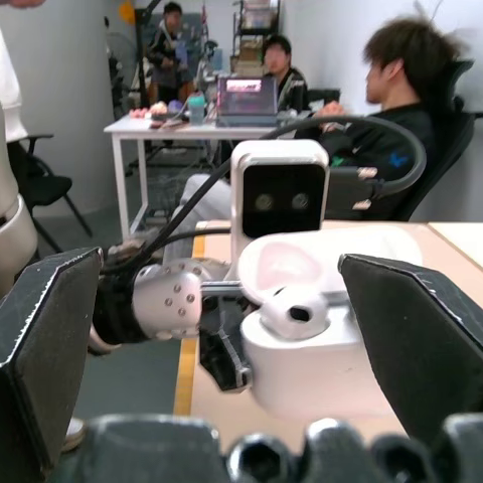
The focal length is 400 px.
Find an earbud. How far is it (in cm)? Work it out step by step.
Location: (294, 314)
Edges: (260, 312), (327, 312)
Apparent span = 327 - 260 = 67 px
True span ≈ 2.4 cm
Distance from the camera = focal length · true span / apparent span = 400 · 2.4 / 67 = 14.3 cm
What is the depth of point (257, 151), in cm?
19.5
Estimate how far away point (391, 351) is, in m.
0.082
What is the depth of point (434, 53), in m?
1.078
